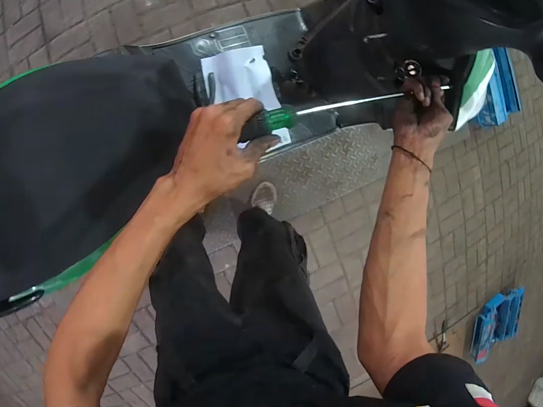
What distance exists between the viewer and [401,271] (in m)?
0.338

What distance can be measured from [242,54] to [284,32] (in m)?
0.169

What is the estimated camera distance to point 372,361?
316 millimetres

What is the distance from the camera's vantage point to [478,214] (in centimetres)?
167.7

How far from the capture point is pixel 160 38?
41.03 inches

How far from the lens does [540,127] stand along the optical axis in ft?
5.619

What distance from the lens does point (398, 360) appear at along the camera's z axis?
11.52 inches

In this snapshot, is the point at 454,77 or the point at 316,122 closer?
the point at 454,77

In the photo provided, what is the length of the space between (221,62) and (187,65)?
96mm

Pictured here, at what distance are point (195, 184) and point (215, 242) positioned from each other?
3.505ft

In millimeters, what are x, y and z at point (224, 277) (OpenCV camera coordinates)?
(-221, 342, 1409)

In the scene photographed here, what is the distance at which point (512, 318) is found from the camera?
1971mm

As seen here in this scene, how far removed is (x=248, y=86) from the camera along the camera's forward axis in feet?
2.601

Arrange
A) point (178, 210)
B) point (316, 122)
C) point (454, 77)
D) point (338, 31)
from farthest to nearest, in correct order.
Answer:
point (316, 122)
point (338, 31)
point (454, 77)
point (178, 210)

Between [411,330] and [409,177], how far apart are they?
7.57 inches

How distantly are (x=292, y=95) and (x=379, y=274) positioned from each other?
25.05 inches

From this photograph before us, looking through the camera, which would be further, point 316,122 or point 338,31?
point 316,122

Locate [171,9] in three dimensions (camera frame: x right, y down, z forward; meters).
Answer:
(-0.422, -0.778, 1.027)

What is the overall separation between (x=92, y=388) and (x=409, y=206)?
16.67 inches

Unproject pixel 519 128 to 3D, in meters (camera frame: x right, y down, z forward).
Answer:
(1.749, -0.544, 1.624)

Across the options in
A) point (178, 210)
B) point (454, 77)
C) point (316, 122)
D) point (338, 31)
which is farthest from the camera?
point (316, 122)

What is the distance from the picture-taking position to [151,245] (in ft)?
0.949
